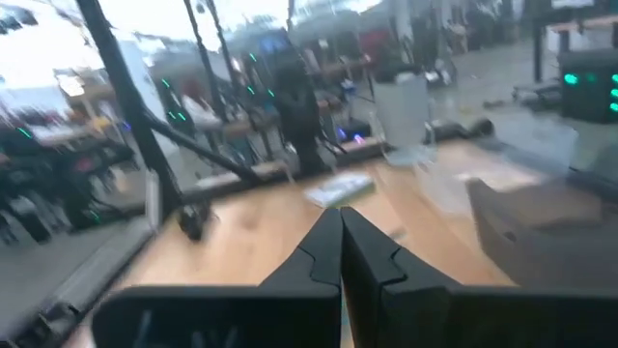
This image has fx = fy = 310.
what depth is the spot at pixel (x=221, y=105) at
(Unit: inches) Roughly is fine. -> 83
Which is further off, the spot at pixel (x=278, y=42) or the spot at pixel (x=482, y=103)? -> spot at pixel (x=482, y=103)
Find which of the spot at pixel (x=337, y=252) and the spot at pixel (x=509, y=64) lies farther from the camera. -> spot at pixel (x=509, y=64)
